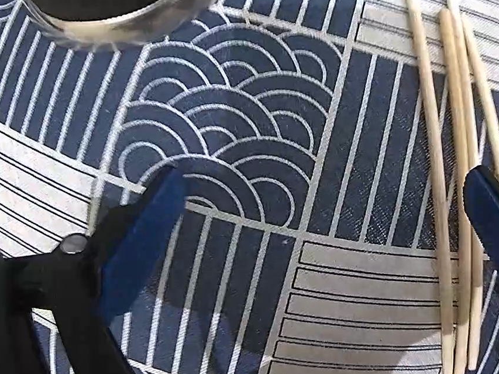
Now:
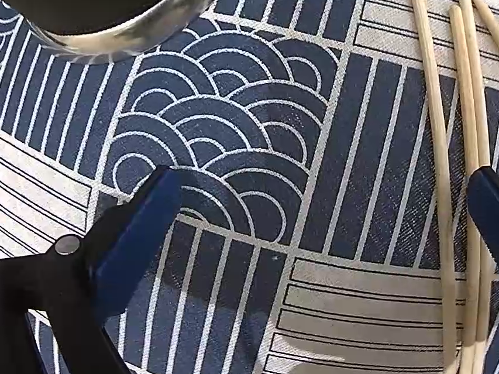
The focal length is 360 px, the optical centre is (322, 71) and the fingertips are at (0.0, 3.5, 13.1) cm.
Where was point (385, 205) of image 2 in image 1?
[386, 189]
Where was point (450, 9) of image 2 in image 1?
[440, 12]
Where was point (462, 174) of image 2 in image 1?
[453, 160]
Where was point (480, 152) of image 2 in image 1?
[469, 142]
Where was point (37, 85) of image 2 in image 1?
[35, 73]
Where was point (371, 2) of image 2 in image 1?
[371, 2]
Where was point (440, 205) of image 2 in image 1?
[434, 190]
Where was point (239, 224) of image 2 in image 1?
[249, 210]
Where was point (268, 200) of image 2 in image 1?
[277, 186]
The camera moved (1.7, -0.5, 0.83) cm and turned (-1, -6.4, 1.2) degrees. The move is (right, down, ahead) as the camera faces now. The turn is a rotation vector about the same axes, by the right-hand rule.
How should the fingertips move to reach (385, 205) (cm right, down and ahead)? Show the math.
In image 1: (386, 189)
Lens distortion: small
Corrected for the turn = (386, 189) rotated by (1, 6.4, -1.2) degrees = (430, 183)
Parallax in x = 430 - 385 = 45 px
Pixels from centre = 430 - 322 = 108 px
Depth = (focal length · move right - pixels from centre · move ahead) / parallax = (360 · 1.7 - 108 · 0.83) / 45 = (612 - 89.64) / 45 = 522.36 / 45 = 11.6 cm
Right of the camera ≈ 2.2 cm
Down from the camera ≈ 4.6 cm
From the fingertips = (right, down, depth) - fingertips = (2.2, 4.6, 11.6) - (0.0, 3.5, 13.1) = (2.2, 1.1, -1.5) cm
Between the fingers? maybe
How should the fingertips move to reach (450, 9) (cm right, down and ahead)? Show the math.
In image 1: (440, 12)
Lens distortion: small
Corrected for the turn = (440, 12) rotated by (1, 6.4, -1.2) degrees = (485, 0)
Parallax in x = 485 - 450 = 35 px
Pixels from centre = 485 - 322 = 163 px
Depth = (focal length · move right - pixels from centre · move ahead) / parallax = (360 · 1.7 - 163 · 0.83) / 35 = (612 - 135.29) / 35 = 476.71 / 35 = 13.6 cm
Right of the camera ≈ 5.1 cm
Down from the camera ≈ -2.5 cm
From the fingertips = (right, down, depth) - fingertips = (5.1, -2.5, 13.6) - (0.0, 3.5, 13.1) = (5.1, -6.0, 0.5) cm
Between the fingers? no
